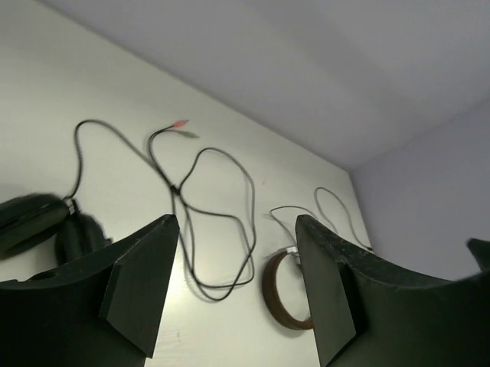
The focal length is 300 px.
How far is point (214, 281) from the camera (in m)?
0.486
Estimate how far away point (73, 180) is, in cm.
40.3
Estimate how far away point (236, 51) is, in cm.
62.2
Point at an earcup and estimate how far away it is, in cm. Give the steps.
Pixel: (80, 236)
Opposite edges: (55, 245), (100, 225)
Span in pixels = sqrt((100 - 55)**2 + (245 - 225)**2) = 49 px
Physical span ~ 5.6 cm
Distance = focal length * physical span / span in pixels = 300 * 5.6 / 49 = 34.3 cm
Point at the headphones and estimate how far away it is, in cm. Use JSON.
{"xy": [34, 217], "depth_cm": 29.3}
